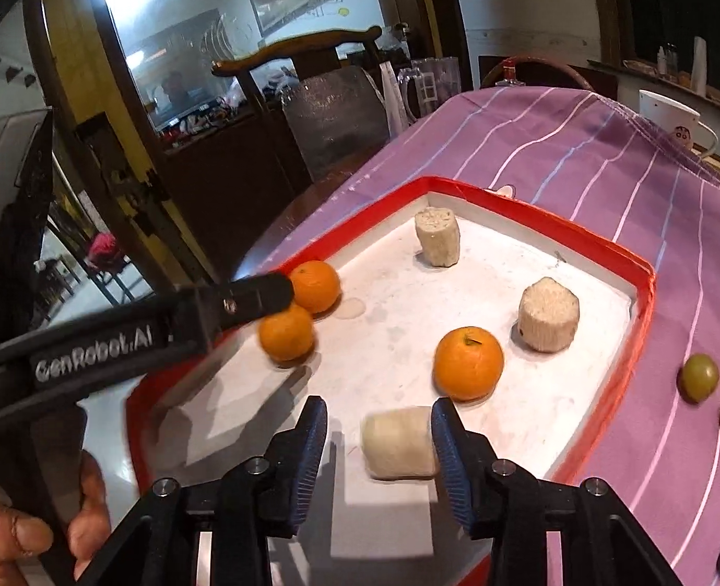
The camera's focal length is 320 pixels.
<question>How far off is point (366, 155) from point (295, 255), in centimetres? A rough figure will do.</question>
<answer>It comes to 36 centimetres.</answer>
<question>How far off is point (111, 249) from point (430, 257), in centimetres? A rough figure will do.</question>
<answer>It comes to 189 centimetres.</answer>
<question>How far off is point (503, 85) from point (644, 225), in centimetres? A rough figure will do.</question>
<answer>It comes to 45 centimetres.</answer>
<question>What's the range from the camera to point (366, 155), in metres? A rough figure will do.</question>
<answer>Its depth is about 0.51 metres.</answer>
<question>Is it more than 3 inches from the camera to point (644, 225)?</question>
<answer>yes</answer>
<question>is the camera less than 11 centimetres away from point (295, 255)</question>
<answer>no</answer>
